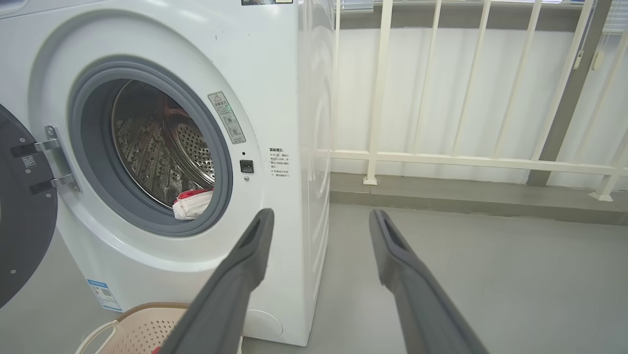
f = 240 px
Question: The spot at (x=543, y=242) and the spot at (x=520, y=202): which is further from the camera?
Answer: The spot at (x=520, y=202)

Question: Relative to the camera, is the spot at (x=286, y=282) nearer than the spot at (x=519, y=122)?
Answer: Yes

Question: Which object has the greater depth, the spot at (x=362, y=146) or the spot at (x=541, y=295)?
Answer: The spot at (x=362, y=146)

Question: Estimate depth: the spot at (x=486, y=178).
Answer: About 1244 mm

Question: Estimate the true distance between the spot at (x=486, y=178) and the spot at (x=543, y=242).
Answer: About 455 mm

